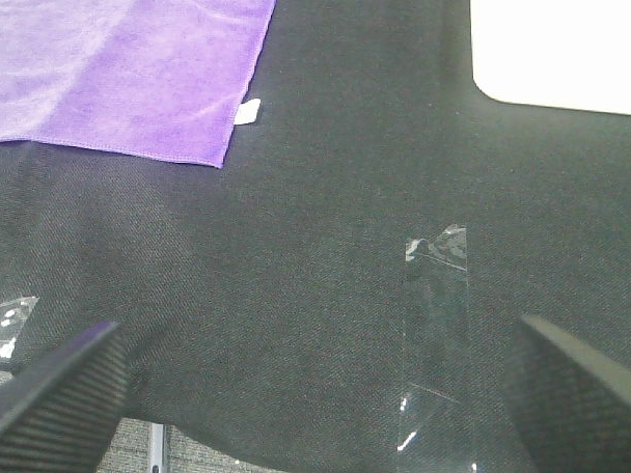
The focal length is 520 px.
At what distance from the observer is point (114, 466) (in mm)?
1025

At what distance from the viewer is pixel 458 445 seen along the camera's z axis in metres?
0.312

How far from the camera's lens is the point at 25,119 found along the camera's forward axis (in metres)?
0.447

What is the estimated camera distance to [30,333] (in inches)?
13.56

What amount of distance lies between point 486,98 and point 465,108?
0.024 metres

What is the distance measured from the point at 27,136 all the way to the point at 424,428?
1.263 ft

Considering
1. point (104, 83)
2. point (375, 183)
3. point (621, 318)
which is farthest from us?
point (104, 83)

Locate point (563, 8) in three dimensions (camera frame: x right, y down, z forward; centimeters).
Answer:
(25.6, -23.6, 53.8)

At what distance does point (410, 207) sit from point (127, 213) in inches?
8.56

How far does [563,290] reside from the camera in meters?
0.367

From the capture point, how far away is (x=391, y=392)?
0.328m

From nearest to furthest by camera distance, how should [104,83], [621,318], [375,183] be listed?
[621,318] < [375,183] < [104,83]

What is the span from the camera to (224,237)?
38.6 centimetres

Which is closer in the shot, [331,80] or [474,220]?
[474,220]

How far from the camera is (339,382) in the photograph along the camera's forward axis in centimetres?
33.1

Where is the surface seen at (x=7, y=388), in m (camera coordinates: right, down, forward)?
(-0.051, 0.025, 0.088)

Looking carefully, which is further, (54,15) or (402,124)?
(54,15)

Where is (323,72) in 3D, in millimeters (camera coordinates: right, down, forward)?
(7, -155, 485)

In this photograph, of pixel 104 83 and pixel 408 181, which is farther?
pixel 104 83

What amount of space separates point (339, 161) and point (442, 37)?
19.2 centimetres

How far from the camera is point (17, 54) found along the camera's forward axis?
0.493 m

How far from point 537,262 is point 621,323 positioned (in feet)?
0.211

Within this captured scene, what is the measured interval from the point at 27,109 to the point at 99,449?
1.419 ft
